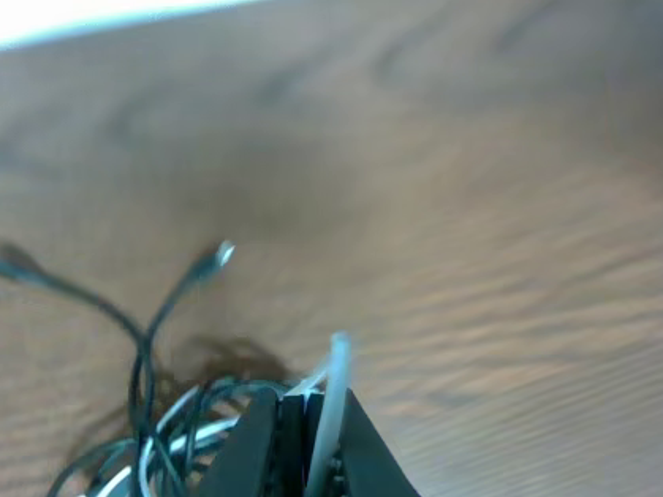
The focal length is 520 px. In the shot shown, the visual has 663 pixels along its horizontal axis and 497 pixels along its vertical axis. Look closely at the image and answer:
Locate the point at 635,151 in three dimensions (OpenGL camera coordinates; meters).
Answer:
(0.233, 0.075, -0.403)

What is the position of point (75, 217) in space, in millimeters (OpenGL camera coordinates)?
(-174, 21, -339)

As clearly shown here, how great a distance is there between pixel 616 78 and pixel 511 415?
0.938 ft

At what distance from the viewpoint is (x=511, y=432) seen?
1.074ft

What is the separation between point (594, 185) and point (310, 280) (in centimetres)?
22.4

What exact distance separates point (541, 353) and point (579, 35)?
27.2 centimetres

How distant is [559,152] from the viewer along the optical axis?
1.298 feet

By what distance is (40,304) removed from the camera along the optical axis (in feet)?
1.045

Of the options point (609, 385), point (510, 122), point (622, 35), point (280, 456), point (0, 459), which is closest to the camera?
point (280, 456)

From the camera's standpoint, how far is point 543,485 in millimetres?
320

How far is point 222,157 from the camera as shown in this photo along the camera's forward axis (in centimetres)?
36.4

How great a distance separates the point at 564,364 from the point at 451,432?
0.089 meters

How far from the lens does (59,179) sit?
0.346 meters

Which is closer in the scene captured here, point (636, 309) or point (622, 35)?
point (636, 309)

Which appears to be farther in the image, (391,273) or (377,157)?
(377,157)

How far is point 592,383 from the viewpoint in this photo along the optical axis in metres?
0.343

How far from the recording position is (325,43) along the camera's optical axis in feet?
1.327

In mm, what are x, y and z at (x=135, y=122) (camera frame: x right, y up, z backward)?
(-143, 92, -365)

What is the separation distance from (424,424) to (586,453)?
10.2cm

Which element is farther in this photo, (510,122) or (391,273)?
(510,122)

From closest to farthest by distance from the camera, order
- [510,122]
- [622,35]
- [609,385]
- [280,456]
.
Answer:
[280,456], [609,385], [510,122], [622,35]

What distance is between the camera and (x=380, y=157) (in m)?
0.378

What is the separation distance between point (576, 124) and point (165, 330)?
34.1 cm
